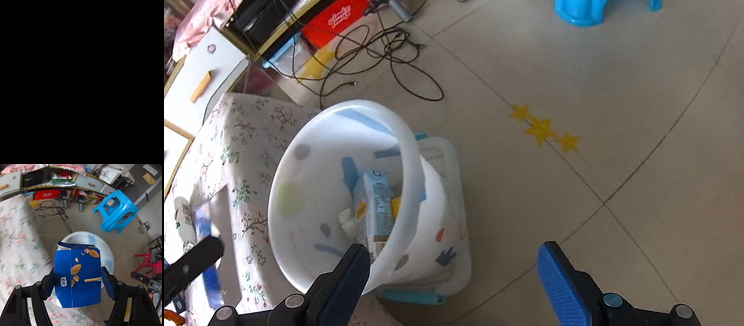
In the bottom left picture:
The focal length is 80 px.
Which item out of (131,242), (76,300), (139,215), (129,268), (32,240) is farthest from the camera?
(139,215)

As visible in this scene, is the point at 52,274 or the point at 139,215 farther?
the point at 139,215

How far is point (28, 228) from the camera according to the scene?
156mm

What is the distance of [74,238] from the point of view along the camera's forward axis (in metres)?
0.241

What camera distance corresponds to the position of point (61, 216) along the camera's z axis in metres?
0.638

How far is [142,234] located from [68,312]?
8.409ft

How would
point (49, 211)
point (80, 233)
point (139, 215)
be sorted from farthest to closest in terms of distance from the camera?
point (139, 215), point (49, 211), point (80, 233)

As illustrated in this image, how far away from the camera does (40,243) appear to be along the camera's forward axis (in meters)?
0.160

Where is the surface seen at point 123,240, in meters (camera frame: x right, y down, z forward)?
(0.596, -0.073, 0.955)

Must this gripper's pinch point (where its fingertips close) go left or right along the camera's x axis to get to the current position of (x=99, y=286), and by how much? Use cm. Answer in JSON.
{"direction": "right", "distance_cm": 2.8}

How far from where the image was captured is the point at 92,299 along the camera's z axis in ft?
0.282

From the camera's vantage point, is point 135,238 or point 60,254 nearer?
point 60,254

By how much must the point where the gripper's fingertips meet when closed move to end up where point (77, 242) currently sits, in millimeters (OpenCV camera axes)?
(-11, -48, 125)

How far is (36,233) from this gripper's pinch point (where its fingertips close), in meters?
0.135

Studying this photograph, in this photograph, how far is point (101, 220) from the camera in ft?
2.952

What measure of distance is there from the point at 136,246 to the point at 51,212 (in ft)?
4.503

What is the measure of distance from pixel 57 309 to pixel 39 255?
0.386ft

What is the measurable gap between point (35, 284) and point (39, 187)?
2.391 feet

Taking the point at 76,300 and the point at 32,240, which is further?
the point at 32,240

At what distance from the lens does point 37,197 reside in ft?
1.831

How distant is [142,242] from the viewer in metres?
1.439

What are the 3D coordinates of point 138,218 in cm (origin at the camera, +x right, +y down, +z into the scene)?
(266.0, -126.0, 266.5)

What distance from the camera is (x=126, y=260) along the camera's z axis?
0.790 m

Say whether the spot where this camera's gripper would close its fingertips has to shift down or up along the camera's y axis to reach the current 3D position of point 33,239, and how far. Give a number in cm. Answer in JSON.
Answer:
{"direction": "up", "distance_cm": 5.4}

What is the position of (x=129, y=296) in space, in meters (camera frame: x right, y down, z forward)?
(0.052, 0.054, 0.055)

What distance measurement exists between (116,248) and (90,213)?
1.657 ft

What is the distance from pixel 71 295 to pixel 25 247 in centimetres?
13.2
